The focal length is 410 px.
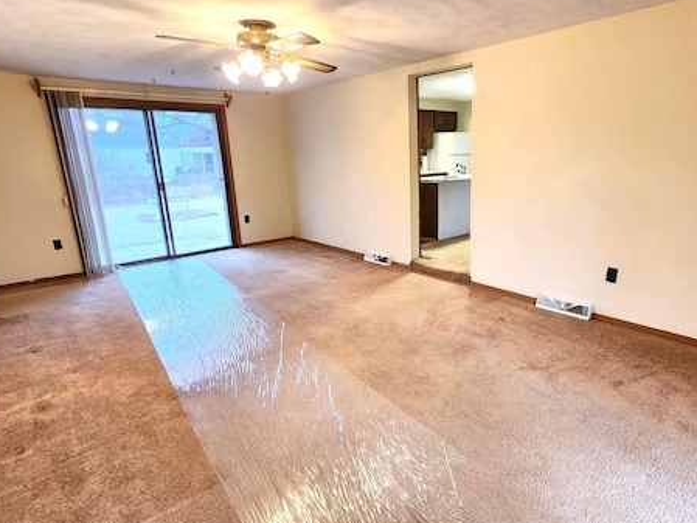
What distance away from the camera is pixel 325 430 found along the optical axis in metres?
2.10

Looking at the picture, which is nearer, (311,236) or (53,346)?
(53,346)

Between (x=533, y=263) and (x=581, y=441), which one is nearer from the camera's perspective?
(x=581, y=441)

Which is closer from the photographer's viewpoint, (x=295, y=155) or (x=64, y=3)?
(x=64, y=3)

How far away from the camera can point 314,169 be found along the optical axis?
5.98 meters

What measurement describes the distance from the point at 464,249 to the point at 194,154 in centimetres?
391

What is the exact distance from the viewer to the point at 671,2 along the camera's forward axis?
2263mm

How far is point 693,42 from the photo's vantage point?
222 cm

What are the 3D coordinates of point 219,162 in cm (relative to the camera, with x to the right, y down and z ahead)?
(-178, -142, 612)

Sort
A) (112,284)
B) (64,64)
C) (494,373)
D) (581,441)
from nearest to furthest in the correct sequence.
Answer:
(581,441) < (494,373) < (64,64) < (112,284)

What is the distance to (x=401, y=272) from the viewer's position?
4621 mm

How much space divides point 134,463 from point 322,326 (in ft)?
5.17

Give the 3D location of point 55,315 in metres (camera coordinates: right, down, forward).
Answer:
(-2.53, 0.47, 4.01)

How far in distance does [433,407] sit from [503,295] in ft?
6.13

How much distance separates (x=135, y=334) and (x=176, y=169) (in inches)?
121

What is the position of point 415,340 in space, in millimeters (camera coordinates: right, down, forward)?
(501, 575, 2970)

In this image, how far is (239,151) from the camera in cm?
615

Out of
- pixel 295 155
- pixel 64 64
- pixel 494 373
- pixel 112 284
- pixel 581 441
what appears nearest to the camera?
pixel 581 441

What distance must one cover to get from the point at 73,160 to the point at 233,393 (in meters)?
3.86

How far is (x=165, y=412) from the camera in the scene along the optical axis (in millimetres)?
2387

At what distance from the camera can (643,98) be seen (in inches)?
98.3

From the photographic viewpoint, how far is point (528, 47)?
10.1 feet

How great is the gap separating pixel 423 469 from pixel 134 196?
5.30m
